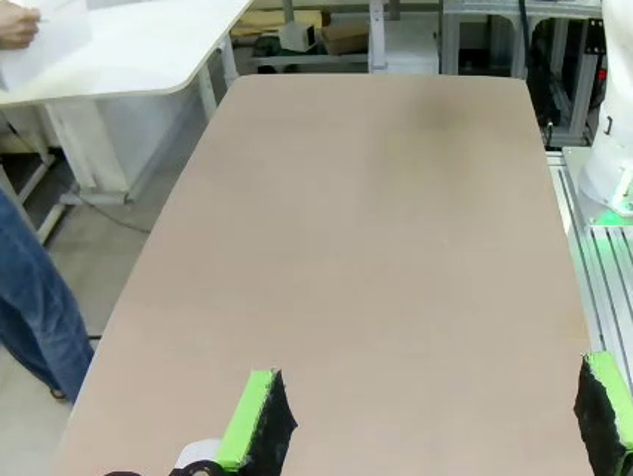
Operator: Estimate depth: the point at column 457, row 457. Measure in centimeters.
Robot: 49.8 cm
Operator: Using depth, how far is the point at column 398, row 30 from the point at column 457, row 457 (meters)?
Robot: 2.432 m
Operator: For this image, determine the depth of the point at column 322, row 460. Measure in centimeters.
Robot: 51.7 cm
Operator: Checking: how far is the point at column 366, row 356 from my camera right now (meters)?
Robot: 0.601 m
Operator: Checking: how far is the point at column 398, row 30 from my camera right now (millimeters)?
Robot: 2555 mm
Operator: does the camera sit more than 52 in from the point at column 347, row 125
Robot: no
